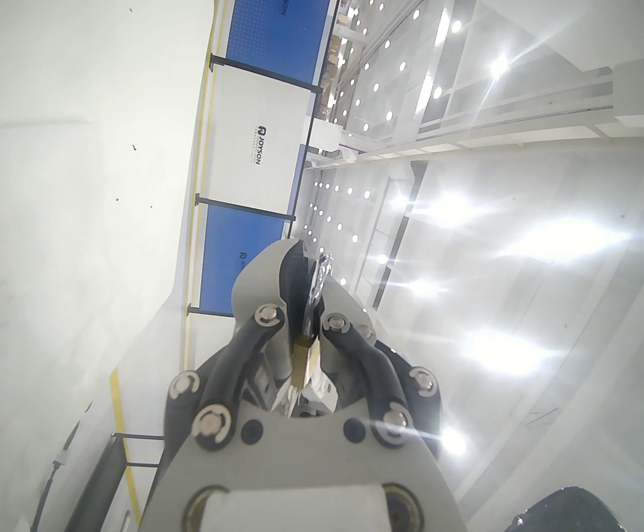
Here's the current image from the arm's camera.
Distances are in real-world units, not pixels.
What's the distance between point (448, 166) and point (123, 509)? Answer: About 819 cm
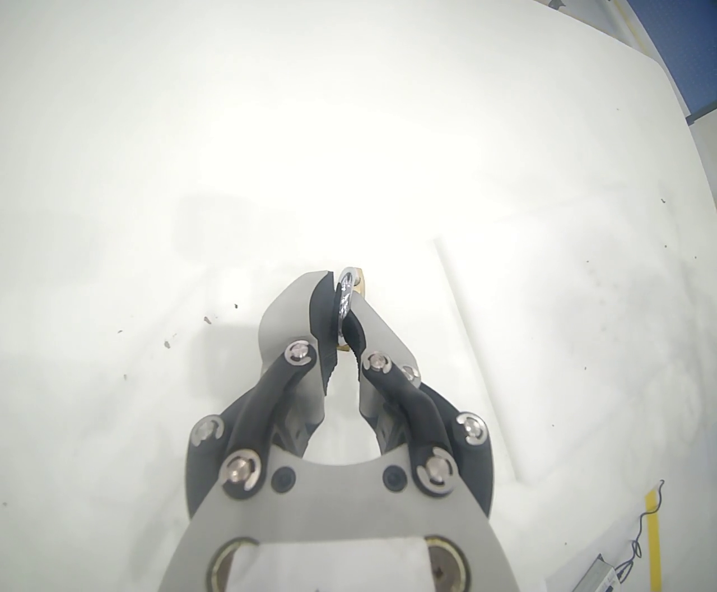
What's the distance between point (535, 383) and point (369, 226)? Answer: About 18 cm
